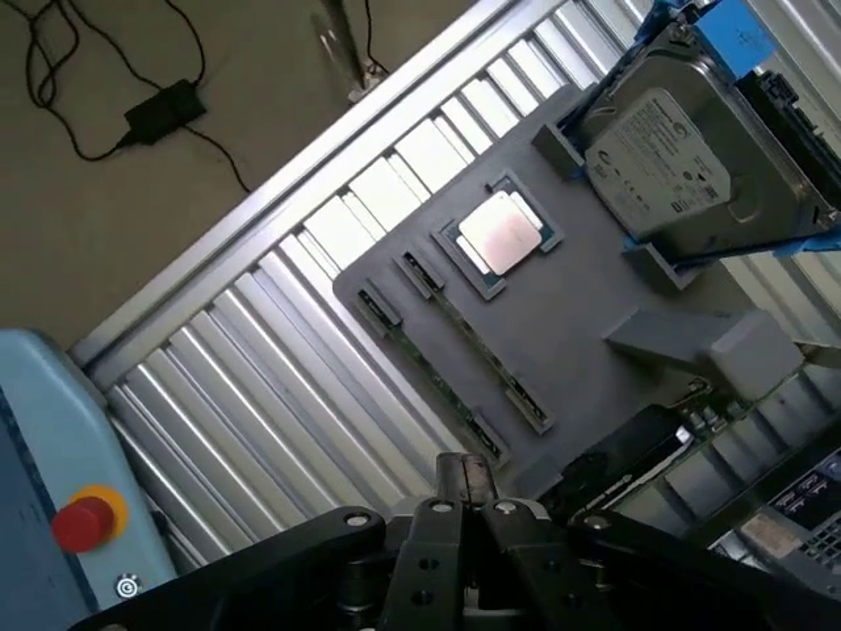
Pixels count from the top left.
If a detector's box slid from the square processor onto the red button at (83, 525) by mistake, did it slide right or left?
a. left
b. right
a. left

A horizontal line sweeps down the photo from the top edge. Which of the red button at (83, 525) or the square processor does it touch first?
a. the square processor
b. the red button
a. the square processor

Which edge of the image, right or left, should be trimmed inward to remove the red button at (83, 525) while keeping the square processor?
a. right
b. left
b. left

Reading the picture downward from its upper edge, which comes last, the square processor or the red button at (83, 525)?
a. the red button
b. the square processor
a. the red button

